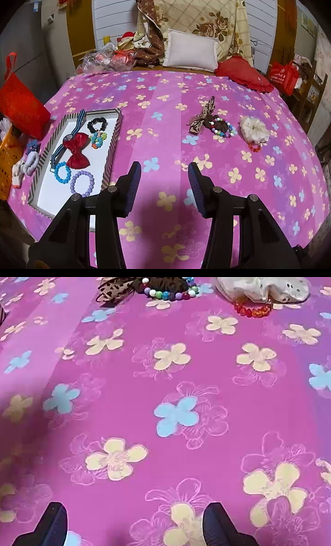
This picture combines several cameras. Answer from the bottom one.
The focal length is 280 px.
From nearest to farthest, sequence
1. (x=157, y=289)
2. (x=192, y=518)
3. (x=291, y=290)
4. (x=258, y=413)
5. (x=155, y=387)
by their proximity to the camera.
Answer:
(x=192, y=518) < (x=258, y=413) < (x=155, y=387) < (x=291, y=290) < (x=157, y=289)

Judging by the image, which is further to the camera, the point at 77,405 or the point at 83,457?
the point at 77,405

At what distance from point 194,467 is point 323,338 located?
0.214 m

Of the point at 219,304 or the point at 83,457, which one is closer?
the point at 83,457

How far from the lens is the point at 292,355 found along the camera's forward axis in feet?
0.846

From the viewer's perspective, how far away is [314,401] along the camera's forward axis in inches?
8.61

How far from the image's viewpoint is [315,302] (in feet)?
1.058

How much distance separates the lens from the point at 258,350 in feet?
0.883

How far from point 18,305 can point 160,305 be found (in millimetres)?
302

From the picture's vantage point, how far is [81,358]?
0.302 m

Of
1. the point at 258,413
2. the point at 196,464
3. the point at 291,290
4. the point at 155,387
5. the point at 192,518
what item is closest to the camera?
the point at 192,518

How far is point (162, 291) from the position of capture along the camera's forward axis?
1.180 feet

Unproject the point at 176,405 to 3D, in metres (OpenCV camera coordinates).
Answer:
(0.010, -0.005, 0.235)

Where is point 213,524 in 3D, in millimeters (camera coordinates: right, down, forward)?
(20, 44, 103)

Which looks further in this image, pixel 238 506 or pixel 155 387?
pixel 155 387

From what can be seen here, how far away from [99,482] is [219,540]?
125 millimetres

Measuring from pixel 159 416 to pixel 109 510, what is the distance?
0.286 ft

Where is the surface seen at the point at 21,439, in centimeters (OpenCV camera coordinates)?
(-13.3, 2.5, 23.6)

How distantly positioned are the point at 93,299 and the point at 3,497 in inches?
12.58

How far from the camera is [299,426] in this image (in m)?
0.205

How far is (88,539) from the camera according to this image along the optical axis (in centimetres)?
17.0

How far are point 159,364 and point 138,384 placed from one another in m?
0.031

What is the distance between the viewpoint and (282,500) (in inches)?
6.69
